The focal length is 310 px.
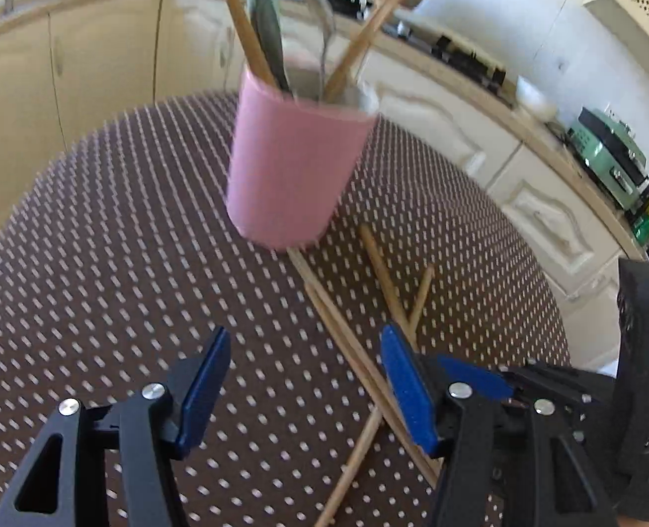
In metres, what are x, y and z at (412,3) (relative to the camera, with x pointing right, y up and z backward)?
(0.288, 0.788, -0.653)

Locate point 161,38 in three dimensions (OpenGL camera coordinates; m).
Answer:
(-0.602, 0.847, -0.797)

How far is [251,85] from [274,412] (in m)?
0.177

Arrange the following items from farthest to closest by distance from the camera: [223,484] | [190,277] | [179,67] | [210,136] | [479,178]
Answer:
[179,67] > [479,178] > [210,136] > [190,277] > [223,484]

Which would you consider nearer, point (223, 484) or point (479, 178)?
point (223, 484)

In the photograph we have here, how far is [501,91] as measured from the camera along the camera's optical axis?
680 mm

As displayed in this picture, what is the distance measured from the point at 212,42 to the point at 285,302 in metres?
0.963

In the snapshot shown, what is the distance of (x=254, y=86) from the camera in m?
0.136

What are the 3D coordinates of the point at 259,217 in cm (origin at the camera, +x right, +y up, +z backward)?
(-4.3, 3.0, -19.8)

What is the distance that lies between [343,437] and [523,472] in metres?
0.123

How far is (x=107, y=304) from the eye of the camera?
15.2 cm

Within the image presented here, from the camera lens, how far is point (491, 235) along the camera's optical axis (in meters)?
0.329

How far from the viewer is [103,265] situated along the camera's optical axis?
16.2cm

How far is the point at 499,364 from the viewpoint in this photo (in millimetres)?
222

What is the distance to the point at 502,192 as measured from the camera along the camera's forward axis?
2.118ft

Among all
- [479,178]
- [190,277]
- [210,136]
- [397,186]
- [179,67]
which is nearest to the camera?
[190,277]

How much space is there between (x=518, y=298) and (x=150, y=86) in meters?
1.361

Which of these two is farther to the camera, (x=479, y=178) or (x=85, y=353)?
(x=479, y=178)

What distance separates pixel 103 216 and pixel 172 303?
0.302 feet

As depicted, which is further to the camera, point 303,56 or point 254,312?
point 303,56

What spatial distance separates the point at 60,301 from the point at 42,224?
0.074 m

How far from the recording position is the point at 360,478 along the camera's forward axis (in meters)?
0.144

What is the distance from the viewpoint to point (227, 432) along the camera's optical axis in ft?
0.456
